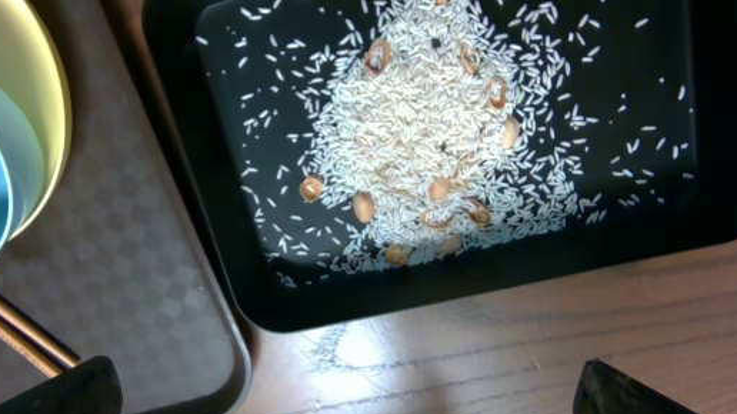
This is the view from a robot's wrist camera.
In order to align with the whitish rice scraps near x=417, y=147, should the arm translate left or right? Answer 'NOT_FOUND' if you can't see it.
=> Right.
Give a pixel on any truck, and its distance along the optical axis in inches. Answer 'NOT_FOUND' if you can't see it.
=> NOT_FOUND
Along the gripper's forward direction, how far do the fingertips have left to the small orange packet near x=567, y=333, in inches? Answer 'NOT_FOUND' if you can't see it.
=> NOT_FOUND
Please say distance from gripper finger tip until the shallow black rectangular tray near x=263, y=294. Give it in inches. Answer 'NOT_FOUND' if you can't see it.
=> Approximately 7.3 in.
